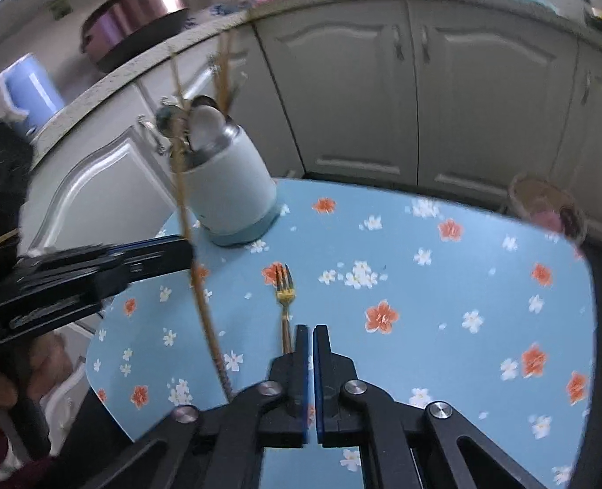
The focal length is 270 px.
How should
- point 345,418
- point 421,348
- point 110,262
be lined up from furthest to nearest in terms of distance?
point 421,348 > point 110,262 > point 345,418

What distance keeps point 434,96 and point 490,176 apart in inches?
12.82

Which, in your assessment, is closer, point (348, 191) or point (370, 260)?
point (370, 260)

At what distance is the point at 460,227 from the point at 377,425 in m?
0.257

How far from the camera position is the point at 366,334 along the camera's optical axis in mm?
217

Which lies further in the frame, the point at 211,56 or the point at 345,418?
the point at 211,56

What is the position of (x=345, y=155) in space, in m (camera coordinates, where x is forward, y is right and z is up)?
(0.953, 0.163, 0.329)

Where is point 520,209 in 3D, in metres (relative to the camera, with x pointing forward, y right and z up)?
(0.510, 0.546, 0.100)

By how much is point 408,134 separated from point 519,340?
0.743 m

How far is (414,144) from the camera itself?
774mm

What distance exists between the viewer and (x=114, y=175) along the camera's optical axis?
1.445ft

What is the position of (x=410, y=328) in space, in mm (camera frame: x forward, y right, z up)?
(209, 93, -70)

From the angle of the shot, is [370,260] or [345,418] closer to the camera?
[345,418]

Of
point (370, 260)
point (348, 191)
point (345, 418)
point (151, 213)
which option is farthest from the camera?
point (151, 213)

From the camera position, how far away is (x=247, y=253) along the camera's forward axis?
0.309 metres

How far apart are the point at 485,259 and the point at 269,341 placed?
0.227 meters

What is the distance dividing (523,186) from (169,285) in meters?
0.891

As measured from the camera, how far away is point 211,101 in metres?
0.252

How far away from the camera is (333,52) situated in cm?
63.5

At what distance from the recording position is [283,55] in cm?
70.0

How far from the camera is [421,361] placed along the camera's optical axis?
0.621 ft

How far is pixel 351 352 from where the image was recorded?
21.1cm

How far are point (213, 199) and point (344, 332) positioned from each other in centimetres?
18.2
